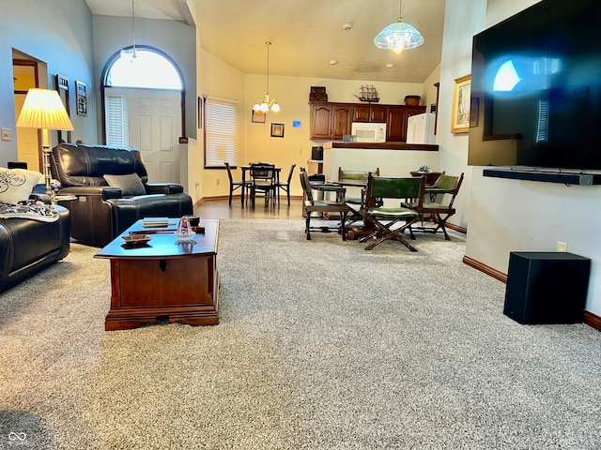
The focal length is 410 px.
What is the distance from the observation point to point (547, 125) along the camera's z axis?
8.67 feet

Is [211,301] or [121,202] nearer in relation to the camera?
[211,301]

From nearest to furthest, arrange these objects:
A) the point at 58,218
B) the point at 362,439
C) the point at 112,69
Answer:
the point at 362,439 < the point at 58,218 < the point at 112,69

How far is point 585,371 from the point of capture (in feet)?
6.14

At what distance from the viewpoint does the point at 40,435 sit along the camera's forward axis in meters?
1.35

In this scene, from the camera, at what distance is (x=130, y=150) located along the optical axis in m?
5.18

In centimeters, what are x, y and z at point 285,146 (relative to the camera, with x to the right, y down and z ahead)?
(-38, -191, 1009)

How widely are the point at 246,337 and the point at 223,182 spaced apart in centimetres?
768

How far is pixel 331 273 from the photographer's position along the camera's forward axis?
3.42 meters

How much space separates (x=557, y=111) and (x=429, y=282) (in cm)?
146

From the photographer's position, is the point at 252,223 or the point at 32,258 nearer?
the point at 32,258

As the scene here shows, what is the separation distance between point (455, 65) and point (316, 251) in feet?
11.8

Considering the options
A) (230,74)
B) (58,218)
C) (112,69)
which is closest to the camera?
(58,218)

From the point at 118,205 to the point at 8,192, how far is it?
3.21 feet

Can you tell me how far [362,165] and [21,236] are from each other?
483cm

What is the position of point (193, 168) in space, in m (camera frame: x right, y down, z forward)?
(-1.97, -1.05, 7.68)

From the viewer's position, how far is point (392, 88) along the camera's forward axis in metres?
10.1

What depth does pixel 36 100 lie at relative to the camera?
12.3 ft

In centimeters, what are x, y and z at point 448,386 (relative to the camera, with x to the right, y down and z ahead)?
(61, 67, 172)

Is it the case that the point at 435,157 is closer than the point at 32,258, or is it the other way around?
the point at 32,258

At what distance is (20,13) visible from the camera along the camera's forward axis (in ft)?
15.8

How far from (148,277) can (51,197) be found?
2085 millimetres

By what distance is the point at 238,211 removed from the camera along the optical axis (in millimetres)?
7215
